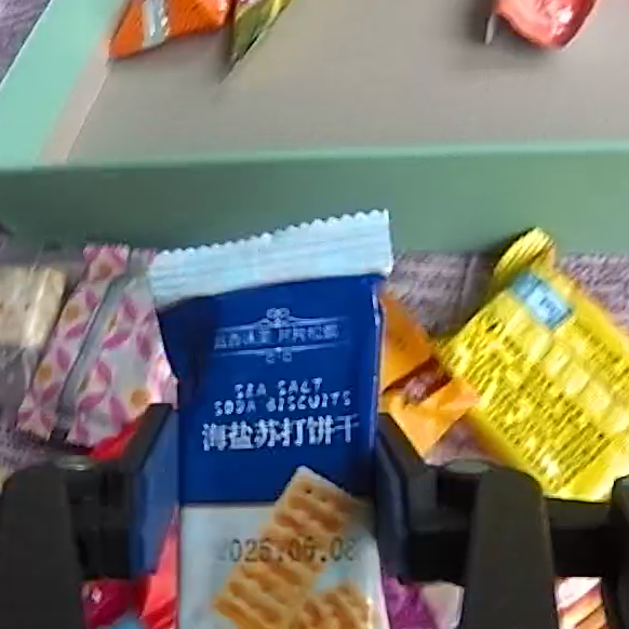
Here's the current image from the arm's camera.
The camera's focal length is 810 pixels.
Numbering them 1 and 2 from the right in this photo, which gets number 1, the yellow snack pack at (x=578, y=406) or the blue biscuit packet at (x=272, y=323)?
[A] the blue biscuit packet [B] the yellow snack pack
[B]
Considering only the blue biscuit packet at (x=272, y=323) and the yellow snack pack, is the blue biscuit packet at (x=272, y=323) in the foreground or the background?
[A] the background [B] the foreground
[B]
To centre the shallow mint-green box at (x=477, y=162) in view, should the wrist camera pan right or left?
[A] right [B] left
[A]
If only the left half of the picture were kept, would the yellow snack pack be cropped out?
[A] no [B] yes
[B]
In the OpenGL convention, where the camera looks down the negative z axis, which object has the more negative z value, the yellow snack pack or the blue biscuit packet at (x=272, y=323)?
[A] the blue biscuit packet [B] the yellow snack pack
[B]
If this picture were projected onto a translucent screen, which side would the shallow mint-green box at (x=477, y=162) be on for someone watching from behind it: left or right?
[A] right [B] left
[B]
